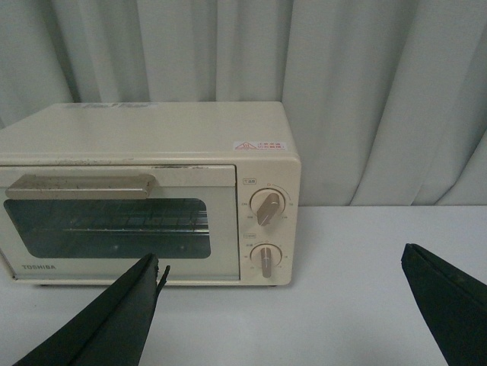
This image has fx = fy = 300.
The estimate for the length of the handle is 133 mm.
